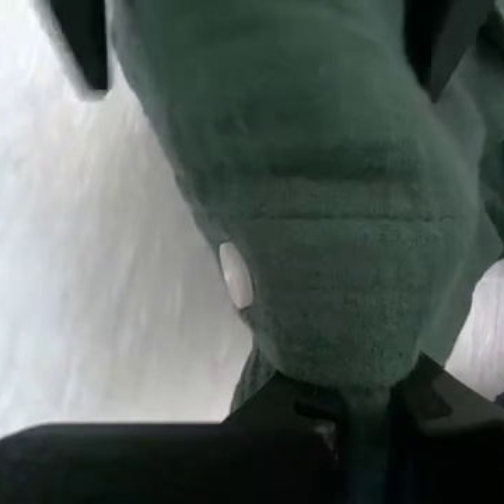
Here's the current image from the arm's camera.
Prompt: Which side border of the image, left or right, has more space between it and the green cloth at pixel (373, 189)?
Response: Left.

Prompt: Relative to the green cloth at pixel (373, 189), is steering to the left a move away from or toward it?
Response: Away from.

